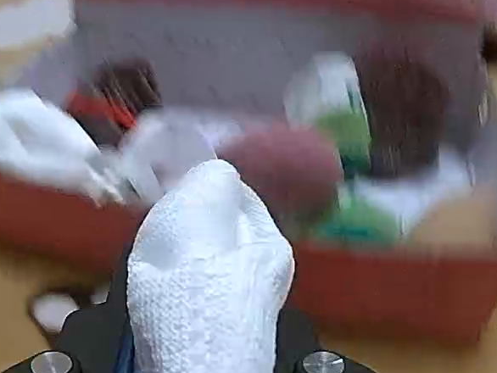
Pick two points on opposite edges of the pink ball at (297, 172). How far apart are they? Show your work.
True size ≈ 4.4 cm
Edge pixels: (258, 130), (328, 206)
Size in the image = sqrt((328 - 258)^2 + (206 - 130)^2) = 103 px
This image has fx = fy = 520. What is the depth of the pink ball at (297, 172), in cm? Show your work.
Distance from the camera = focal length * true size / size in the image = 520 * 4.4 / 103 = 22.2 cm
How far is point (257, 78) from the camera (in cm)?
33.8
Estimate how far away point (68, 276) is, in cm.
23.4
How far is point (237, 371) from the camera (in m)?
0.078
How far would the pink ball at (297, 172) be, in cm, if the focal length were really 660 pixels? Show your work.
Distance from the camera = focal length * true size / size in the image = 660 * 4.4 / 103 = 28.2 cm
